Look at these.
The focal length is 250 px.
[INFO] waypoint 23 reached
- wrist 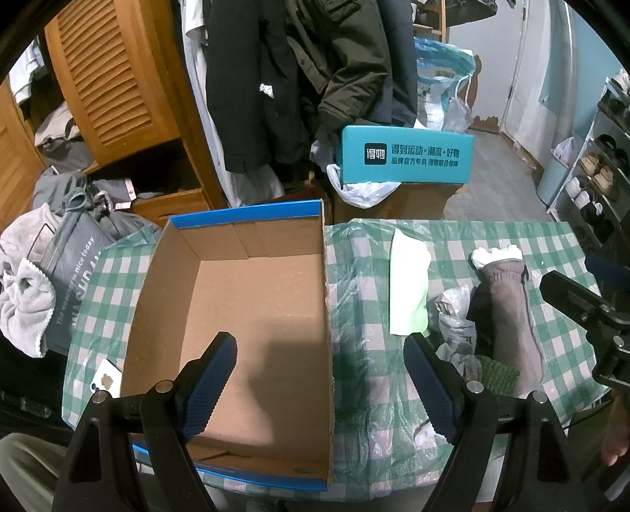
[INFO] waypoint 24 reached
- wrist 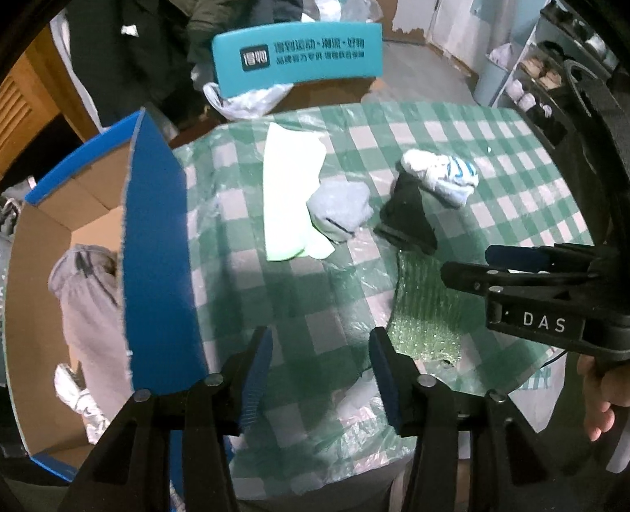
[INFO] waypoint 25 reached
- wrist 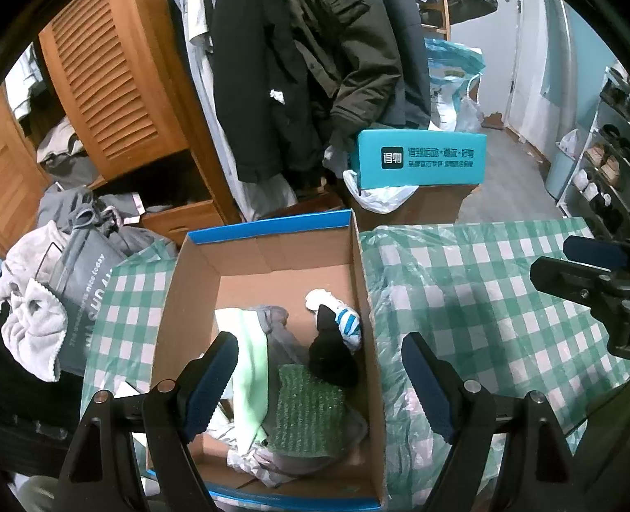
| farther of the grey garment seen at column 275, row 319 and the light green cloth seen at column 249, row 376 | grey garment |
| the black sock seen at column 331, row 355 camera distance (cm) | 24 |
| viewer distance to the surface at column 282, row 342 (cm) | 28 |
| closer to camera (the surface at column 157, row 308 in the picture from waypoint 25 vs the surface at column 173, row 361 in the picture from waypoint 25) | surface at column 173, row 361 in the picture from waypoint 25 |
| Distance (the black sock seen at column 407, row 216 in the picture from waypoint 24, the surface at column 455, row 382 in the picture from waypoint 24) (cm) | 16 |
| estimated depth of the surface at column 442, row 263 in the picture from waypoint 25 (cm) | 36 |
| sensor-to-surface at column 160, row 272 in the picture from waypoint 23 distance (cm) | 29 |
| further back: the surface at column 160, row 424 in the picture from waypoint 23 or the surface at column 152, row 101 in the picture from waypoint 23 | surface at column 152, row 101 in the picture from waypoint 23 |
